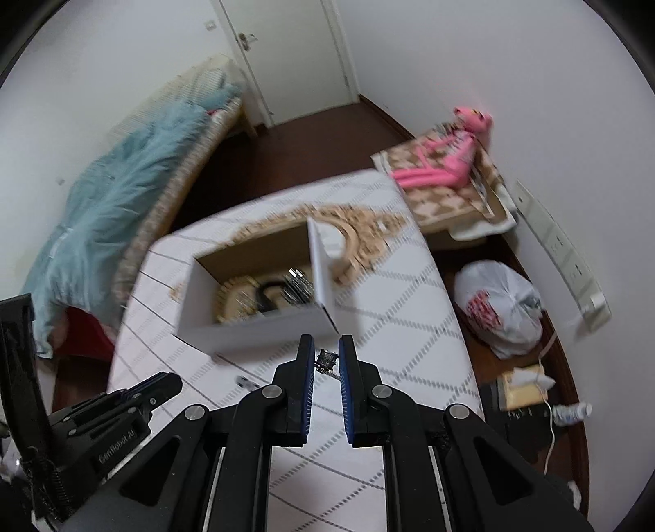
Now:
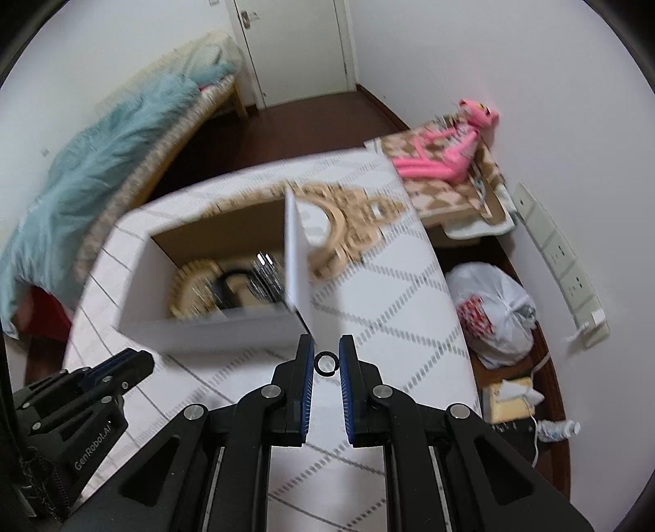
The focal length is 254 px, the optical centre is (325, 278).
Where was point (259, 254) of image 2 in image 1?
[290, 269]
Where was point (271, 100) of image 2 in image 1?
[278, 117]
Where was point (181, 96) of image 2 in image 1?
[192, 123]
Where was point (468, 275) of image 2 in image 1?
[476, 273]
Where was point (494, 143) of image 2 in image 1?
[491, 145]
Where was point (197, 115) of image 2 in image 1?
[210, 140]
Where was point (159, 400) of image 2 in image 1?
[209, 392]
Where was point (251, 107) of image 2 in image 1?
[260, 126]
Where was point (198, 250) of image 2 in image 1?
[237, 268]
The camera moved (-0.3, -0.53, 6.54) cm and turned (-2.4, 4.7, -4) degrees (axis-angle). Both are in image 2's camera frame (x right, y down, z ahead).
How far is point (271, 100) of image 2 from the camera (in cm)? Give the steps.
In image 1: (278, 117)
Lens distortion: too large to triangulate
Depth by eye ≈ 191.1 cm
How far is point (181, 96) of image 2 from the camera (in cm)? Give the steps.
In image 1: (192, 123)
Lens distortion: too large to triangulate
Depth by eye ≈ 84.0 cm
